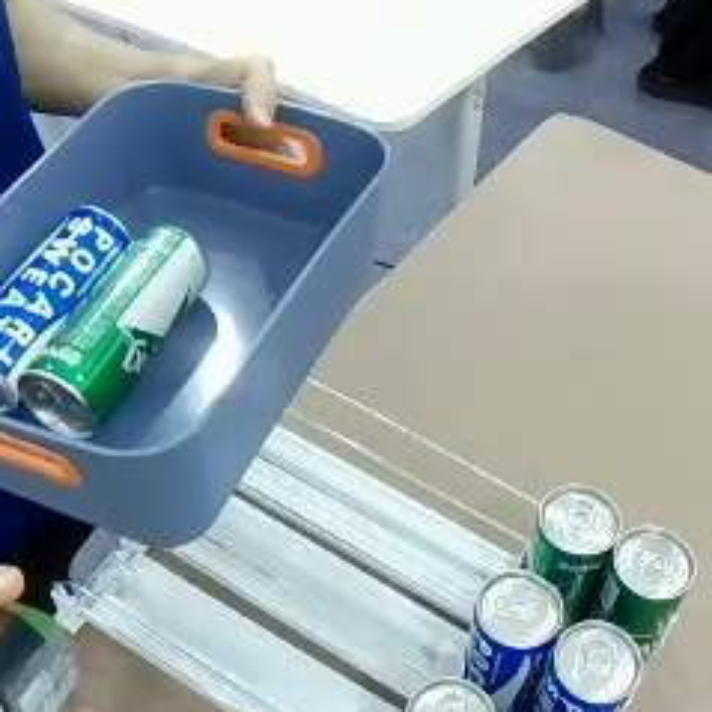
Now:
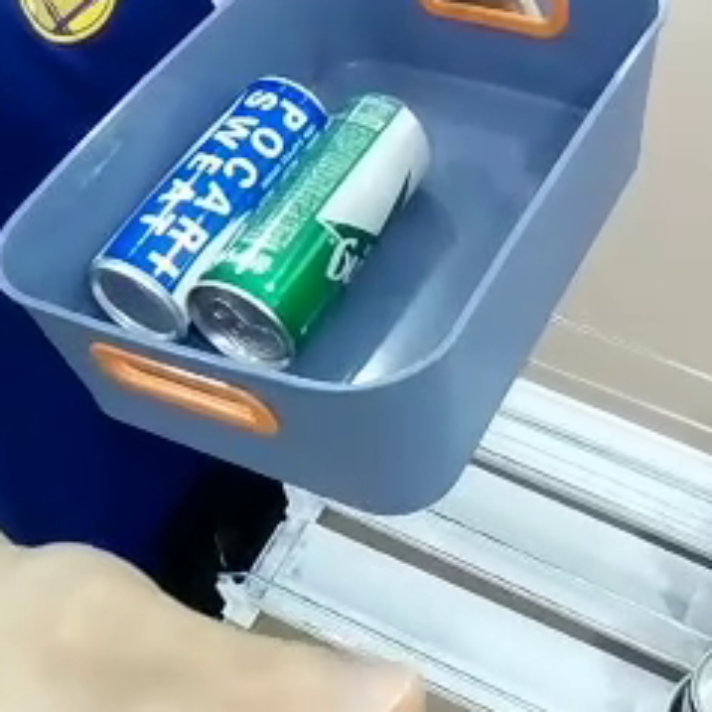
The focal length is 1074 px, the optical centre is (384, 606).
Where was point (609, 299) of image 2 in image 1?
[422, 398]
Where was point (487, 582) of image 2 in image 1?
[274, 620]
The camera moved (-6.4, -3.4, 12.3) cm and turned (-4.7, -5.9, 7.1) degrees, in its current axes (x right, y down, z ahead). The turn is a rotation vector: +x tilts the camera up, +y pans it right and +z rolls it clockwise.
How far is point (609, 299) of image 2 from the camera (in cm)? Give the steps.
Match in image 1: (422, 398)
Lens distortion: too large to triangulate
Estimated depth ≈ 72.0 cm
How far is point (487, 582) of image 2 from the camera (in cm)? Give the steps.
Match in image 1: (274, 620)
Lens distortion: small
Corrected for the turn = (274, 620) rotated by (4.7, 5.9, -7.1) degrees = (382, 539)
Parallax in x = 382 − 487 = -105 px
Pixels from centre = 382 − 384 = -2 px
Depth = (focal length × move right − pixels from centre × move ahead) ÷ parallax = (1074 × (-6.4) − (-2) × 12.3) ÷ (-105) = (-6873.6 − (-24.6)) ÷ (-105) = -6849 ÷ (-105) = 65.2 cm
